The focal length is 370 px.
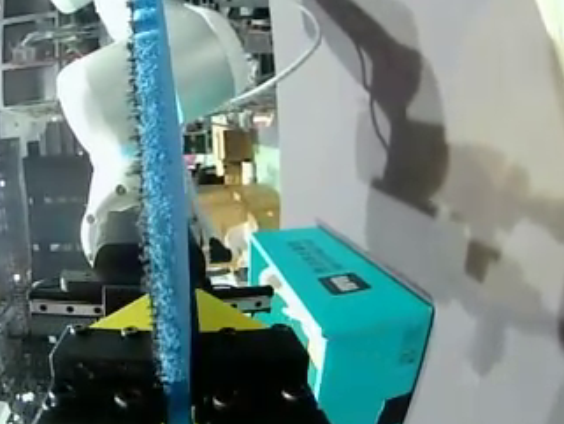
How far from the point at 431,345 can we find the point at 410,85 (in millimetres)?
301

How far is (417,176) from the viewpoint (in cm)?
41.9

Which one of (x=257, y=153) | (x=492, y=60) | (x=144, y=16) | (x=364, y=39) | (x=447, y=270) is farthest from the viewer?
(x=257, y=153)

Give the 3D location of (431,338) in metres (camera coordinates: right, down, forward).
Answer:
(0.182, 0.152, 0.400)

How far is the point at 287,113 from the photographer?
0.849m

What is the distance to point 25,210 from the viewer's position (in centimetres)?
546.6

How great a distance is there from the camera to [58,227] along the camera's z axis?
5777 mm

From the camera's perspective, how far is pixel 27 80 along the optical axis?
1800 millimetres

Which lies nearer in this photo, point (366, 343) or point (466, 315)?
point (466, 315)

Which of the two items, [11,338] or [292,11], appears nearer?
[292,11]

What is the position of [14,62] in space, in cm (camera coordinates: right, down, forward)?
(-163.4, -90.5, 173.3)

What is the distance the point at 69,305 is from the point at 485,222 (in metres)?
0.339

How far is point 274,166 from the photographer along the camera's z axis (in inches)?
147.02

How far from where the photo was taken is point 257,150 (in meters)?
4.317

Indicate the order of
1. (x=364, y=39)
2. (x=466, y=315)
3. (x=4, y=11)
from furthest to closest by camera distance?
(x=4, y=11), (x=364, y=39), (x=466, y=315)

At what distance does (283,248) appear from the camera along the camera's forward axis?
23.88 inches

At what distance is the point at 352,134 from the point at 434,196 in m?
0.211

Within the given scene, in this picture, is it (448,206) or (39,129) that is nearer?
(448,206)

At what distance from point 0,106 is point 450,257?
8.200ft

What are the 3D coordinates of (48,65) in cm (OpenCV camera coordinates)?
(-141.0, -87.9, 182.0)

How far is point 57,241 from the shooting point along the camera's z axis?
582.4 cm

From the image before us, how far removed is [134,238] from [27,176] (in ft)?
22.144

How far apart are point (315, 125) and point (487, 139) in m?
0.432
